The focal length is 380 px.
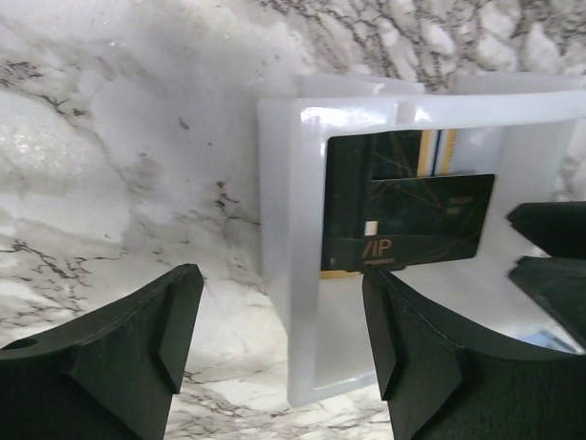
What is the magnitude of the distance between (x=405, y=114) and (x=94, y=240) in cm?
14.8

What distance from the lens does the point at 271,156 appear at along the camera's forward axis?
6.67 inches

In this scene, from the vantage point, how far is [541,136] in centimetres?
19.9

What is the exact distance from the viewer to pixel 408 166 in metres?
0.195

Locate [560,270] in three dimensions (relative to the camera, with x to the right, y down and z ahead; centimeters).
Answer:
(10.8, 2.0, 14.7)

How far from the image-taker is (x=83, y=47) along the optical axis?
144 mm

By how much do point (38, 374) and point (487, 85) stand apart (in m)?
0.230

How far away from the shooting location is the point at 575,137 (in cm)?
25.6

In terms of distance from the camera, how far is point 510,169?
21.6cm

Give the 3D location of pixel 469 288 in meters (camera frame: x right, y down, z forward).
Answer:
(0.101, 0.039, 0.211)

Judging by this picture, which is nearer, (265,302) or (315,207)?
(315,207)

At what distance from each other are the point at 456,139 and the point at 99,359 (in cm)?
19.4

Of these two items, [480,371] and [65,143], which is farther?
[65,143]

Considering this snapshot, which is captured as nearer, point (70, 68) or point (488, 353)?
point (488, 353)

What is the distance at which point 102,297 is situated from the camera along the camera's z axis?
18.9 centimetres

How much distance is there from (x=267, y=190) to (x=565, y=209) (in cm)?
15.6

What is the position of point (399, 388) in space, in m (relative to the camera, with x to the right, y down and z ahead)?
(0.031, 0.049, 0.107)

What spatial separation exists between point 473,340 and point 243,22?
148 mm

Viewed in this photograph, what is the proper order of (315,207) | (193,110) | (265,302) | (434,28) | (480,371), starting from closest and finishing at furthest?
(480,371)
(315,207)
(193,110)
(434,28)
(265,302)

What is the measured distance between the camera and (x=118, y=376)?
0.281ft

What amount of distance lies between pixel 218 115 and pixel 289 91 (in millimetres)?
35

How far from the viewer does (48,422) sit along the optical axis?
2.48 inches

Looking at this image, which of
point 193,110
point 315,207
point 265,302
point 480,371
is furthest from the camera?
point 265,302
